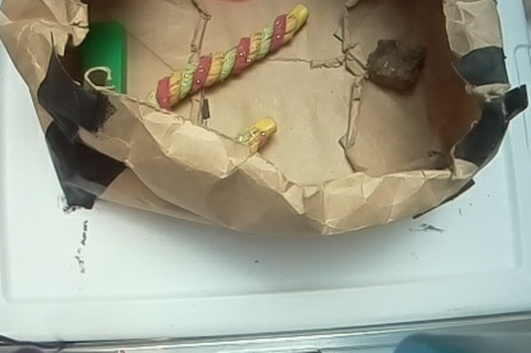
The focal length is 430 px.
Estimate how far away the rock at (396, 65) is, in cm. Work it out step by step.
Physical span: about 3.6 cm
Edge pixels: (367, 55), (420, 73)
Span in pixels = sqrt((420 - 367)^2 + (73 - 55)^2) = 56 px
Depth = focal length * physical span / span in pixels = 430 * 3.6 / 56 = 27.6 cm
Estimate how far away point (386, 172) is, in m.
0.287
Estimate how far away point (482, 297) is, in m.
0.275
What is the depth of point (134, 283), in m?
0.289
